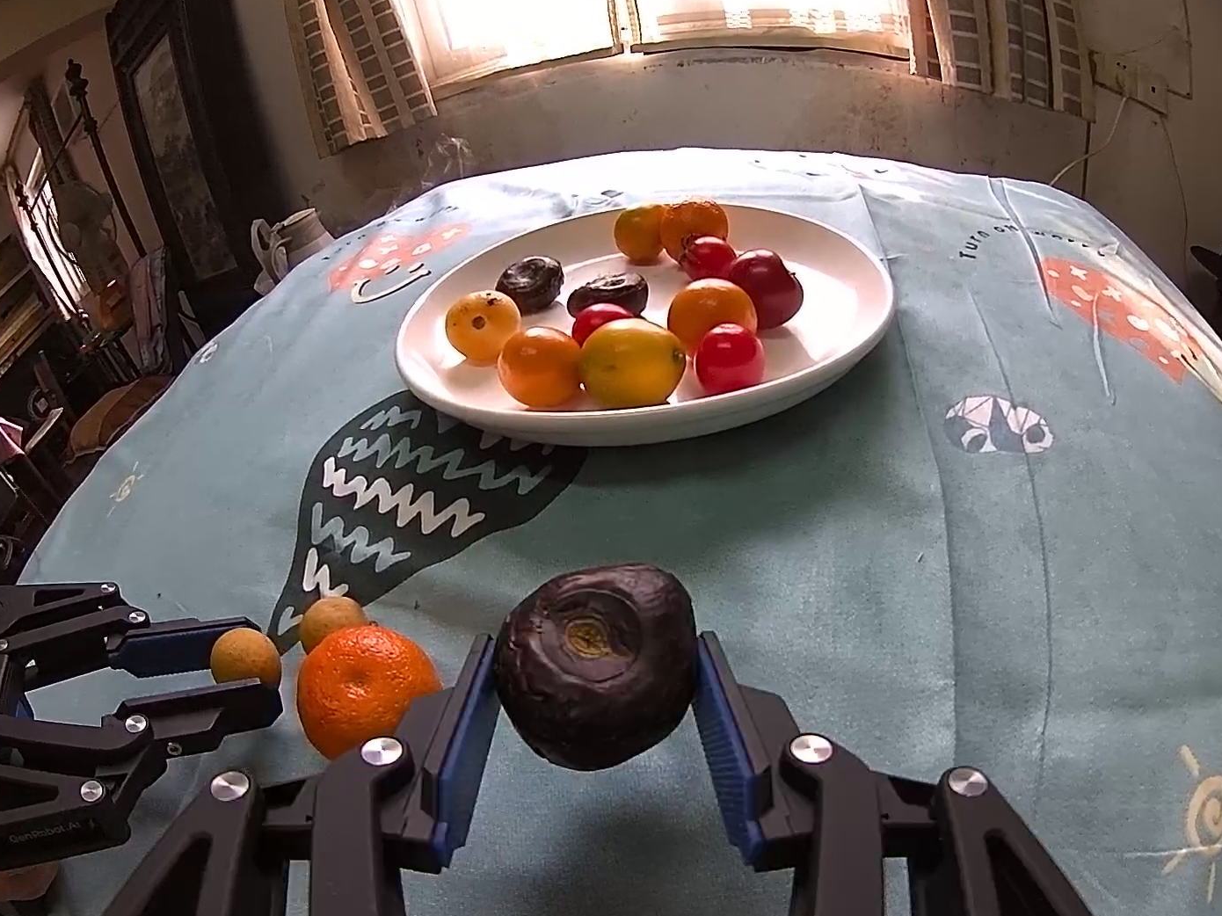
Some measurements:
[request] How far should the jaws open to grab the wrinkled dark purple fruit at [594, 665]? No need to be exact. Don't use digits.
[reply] Four centimetres.
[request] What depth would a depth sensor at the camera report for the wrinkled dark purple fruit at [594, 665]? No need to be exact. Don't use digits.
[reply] Ten centimetres.
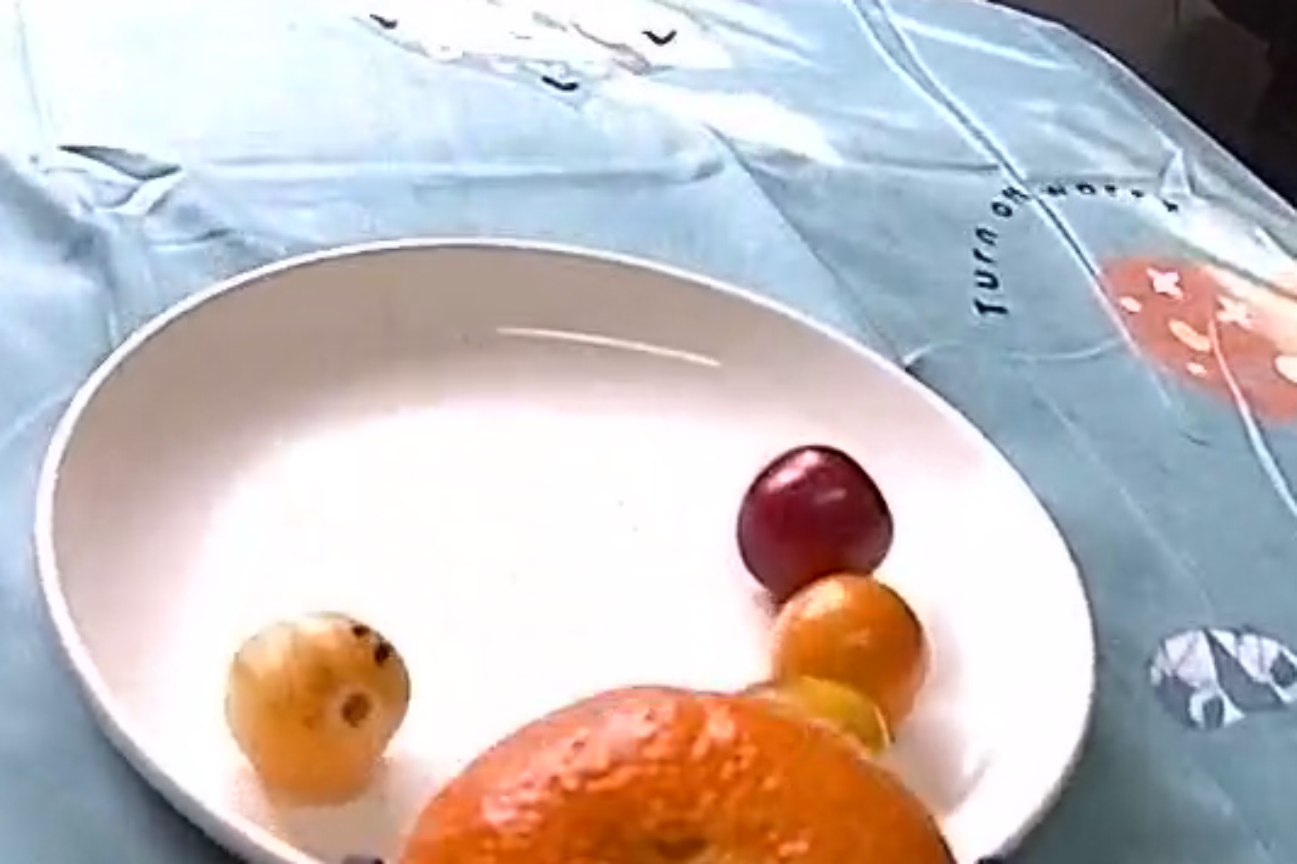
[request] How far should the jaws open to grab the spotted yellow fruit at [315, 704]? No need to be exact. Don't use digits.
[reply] Four centimetres.
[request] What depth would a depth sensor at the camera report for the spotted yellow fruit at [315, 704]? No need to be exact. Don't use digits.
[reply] Twenty-nine centimetres.
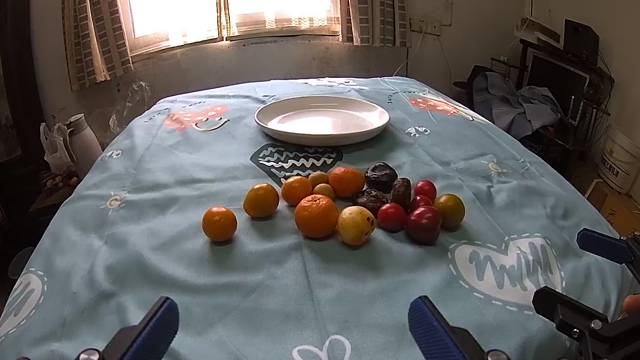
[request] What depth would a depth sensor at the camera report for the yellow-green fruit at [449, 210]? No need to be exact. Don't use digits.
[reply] Twenty-eight centimetres.
